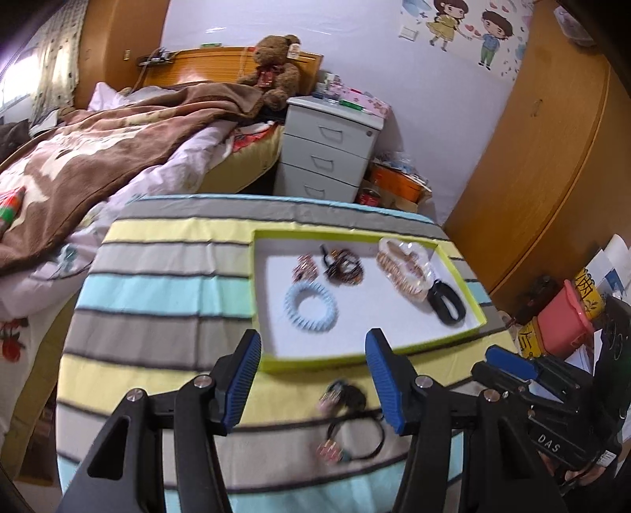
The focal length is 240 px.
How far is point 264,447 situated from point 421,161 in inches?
59.05

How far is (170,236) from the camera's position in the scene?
0.267 meters

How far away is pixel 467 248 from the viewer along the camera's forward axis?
3.279ft

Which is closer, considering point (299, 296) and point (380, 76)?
point (299, 296)

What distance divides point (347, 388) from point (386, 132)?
1394 mm

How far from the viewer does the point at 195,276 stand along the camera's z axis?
237mm

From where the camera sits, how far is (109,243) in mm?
232

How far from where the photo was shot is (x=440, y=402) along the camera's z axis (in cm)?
6.4

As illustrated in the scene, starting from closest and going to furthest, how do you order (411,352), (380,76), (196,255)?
1. (411,352)
2. (196,255)
3. (380,76)

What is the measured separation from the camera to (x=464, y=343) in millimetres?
261

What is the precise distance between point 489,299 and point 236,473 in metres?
0.432

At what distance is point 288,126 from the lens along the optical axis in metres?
0.894

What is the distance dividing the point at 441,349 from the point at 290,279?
19.6 cm

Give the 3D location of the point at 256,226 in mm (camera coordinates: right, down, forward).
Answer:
(-73, -60, 314)

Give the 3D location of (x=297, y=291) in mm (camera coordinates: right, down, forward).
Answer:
(-14, 20, 244)

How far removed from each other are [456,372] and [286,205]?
0.332m

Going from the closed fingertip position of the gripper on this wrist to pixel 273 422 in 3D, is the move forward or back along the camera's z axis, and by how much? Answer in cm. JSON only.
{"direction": "forward", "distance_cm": 3.2}

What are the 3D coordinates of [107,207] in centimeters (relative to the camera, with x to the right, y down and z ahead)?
(-41.1, -12.9, 34.7)

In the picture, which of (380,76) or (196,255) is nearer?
(196,255)

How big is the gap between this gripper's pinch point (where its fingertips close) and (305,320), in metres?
0.095

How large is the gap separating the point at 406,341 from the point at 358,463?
0.139 meters

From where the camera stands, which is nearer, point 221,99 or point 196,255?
point 196,255

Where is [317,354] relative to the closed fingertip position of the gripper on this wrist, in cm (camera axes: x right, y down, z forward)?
(0.5, 4.1, 8.1)

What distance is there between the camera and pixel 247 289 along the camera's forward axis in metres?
0.244

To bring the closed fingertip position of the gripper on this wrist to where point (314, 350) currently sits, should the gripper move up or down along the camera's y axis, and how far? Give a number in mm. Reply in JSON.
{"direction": "down", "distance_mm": 37}

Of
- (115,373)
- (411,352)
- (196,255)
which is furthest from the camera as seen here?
(196,255)

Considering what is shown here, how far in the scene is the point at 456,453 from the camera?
0.160 meters
